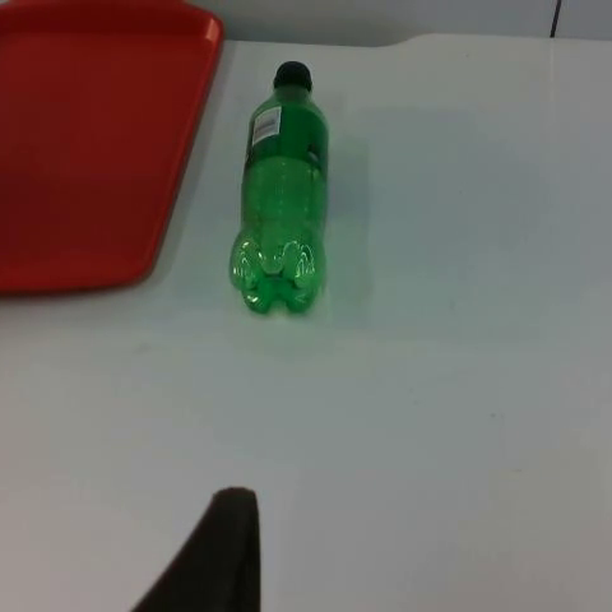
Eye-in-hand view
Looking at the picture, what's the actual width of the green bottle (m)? 0.056
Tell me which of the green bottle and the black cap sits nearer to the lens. green bottle
